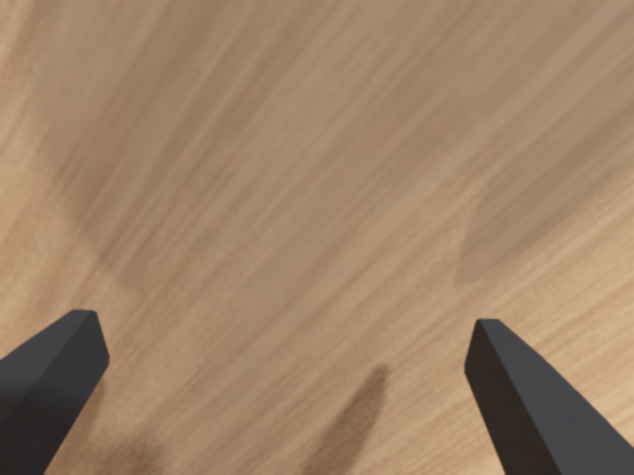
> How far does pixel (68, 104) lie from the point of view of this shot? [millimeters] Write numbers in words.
Eighty millimetres.
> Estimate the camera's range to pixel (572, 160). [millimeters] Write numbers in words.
Eighty-eight millimetres.
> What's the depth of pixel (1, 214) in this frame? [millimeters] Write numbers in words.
Ninety millimetres.
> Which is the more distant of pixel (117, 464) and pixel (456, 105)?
Pixel (117, 464).
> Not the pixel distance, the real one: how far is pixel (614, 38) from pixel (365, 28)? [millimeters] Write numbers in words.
Forty-seven millimetres.
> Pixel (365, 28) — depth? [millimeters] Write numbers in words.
Seventy-five millimetres.
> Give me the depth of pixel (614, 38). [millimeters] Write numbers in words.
Seventy-seven millimetres.
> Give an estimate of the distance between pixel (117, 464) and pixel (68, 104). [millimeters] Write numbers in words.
One hundred thirteen millimetres.
